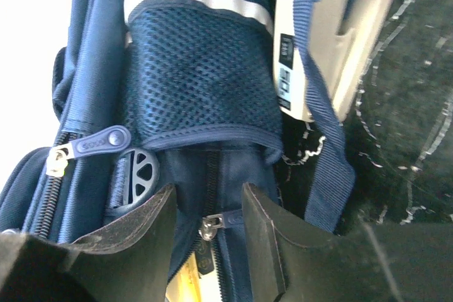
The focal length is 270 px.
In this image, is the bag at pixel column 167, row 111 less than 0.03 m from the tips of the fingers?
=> No
